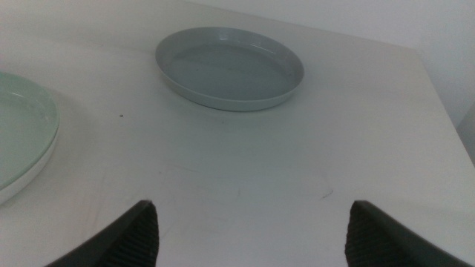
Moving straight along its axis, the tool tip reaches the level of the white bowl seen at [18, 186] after 4.7 in.
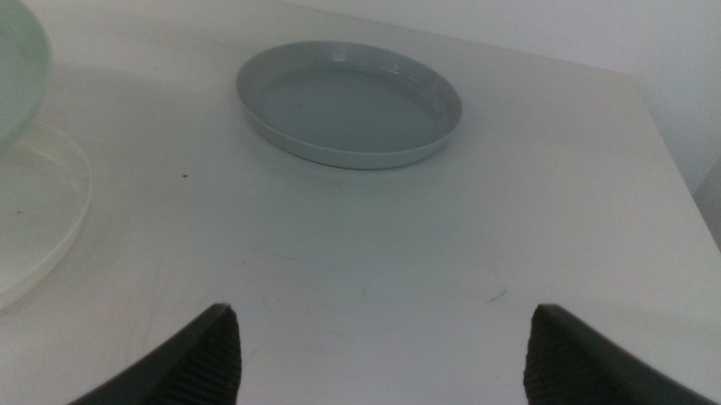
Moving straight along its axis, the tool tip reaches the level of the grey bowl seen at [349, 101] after 13.5 in.
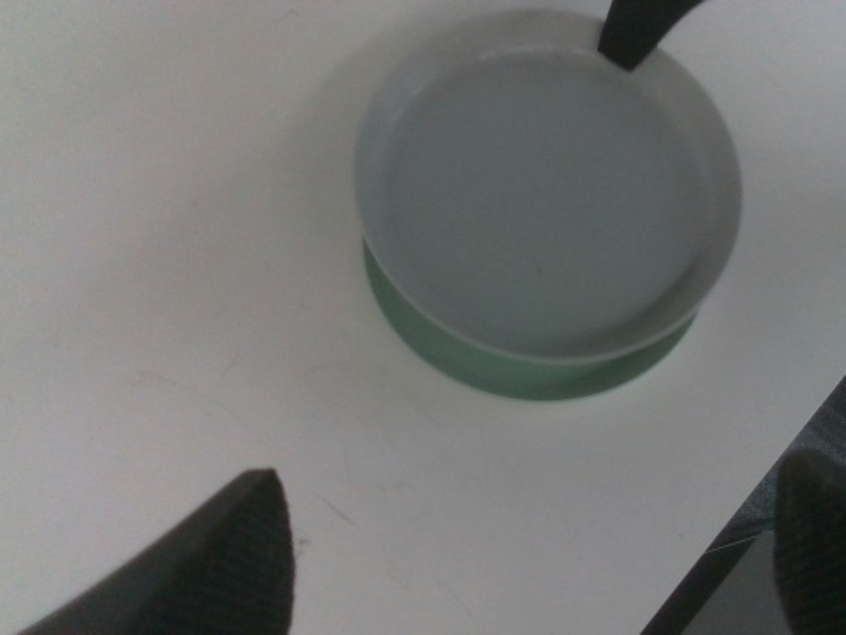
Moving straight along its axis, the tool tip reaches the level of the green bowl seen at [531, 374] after 10.0 in.
